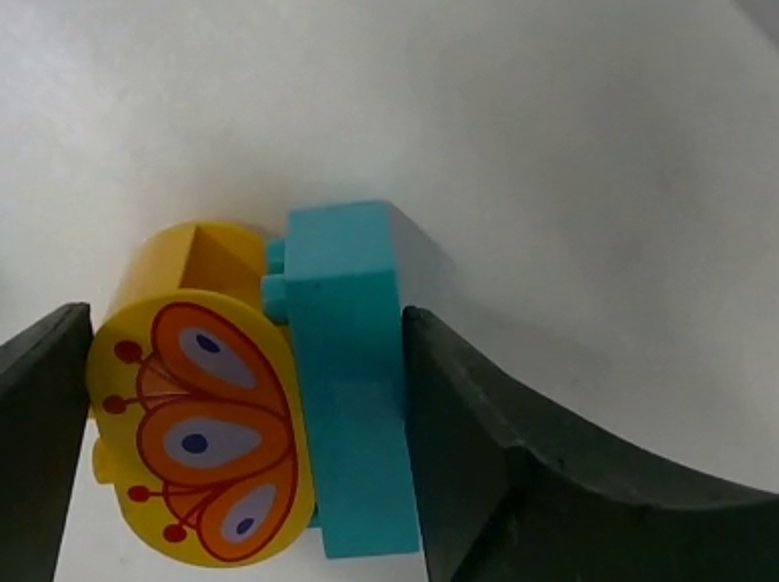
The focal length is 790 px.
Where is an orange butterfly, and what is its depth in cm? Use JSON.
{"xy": [215, 431], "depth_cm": 13.9}
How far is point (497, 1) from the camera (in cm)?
14.6
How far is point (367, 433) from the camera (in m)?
0.138
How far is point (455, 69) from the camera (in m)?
0.152
